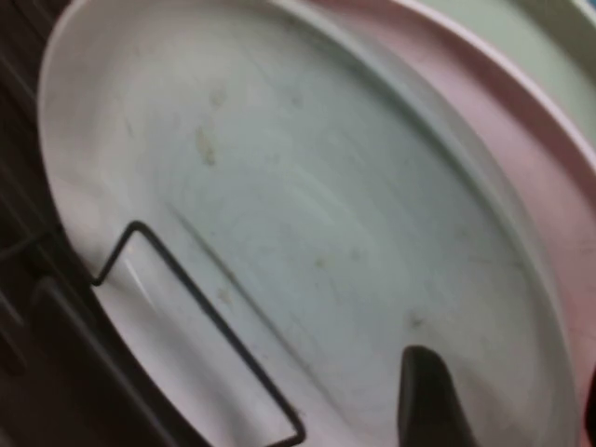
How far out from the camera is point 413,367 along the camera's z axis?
0.102 metres

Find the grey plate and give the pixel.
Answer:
(279,205)
